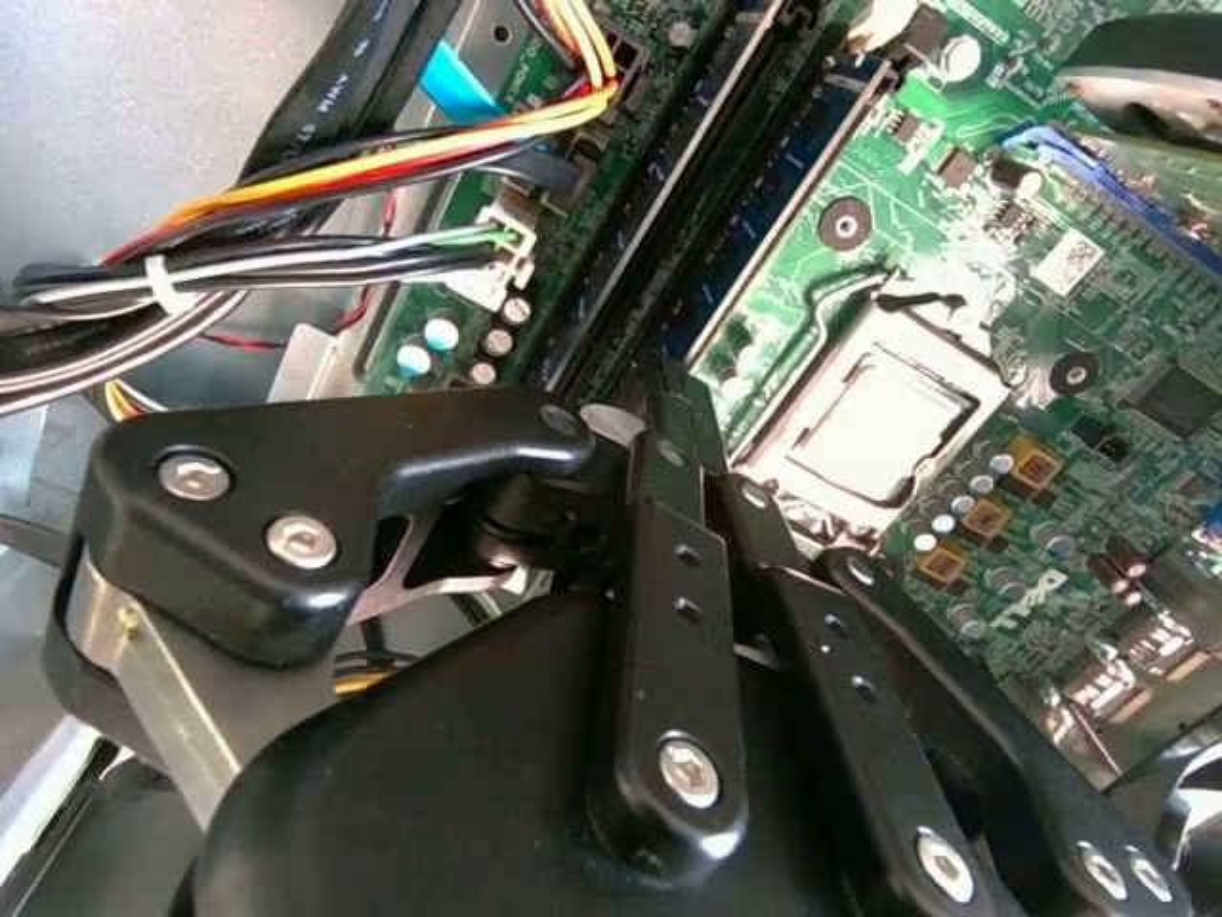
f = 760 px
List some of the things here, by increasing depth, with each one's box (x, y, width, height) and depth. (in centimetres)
blue cable: [422, 42, 84, 84], 12.2 cm
multicolored power cable: [158, 0, 461, 231], 12.7 cm
green computer motherboard: [367, 0, 357, 394], 14.4 cm
green computer motherboard: [697, 0, 525, 686], 18.6 cm

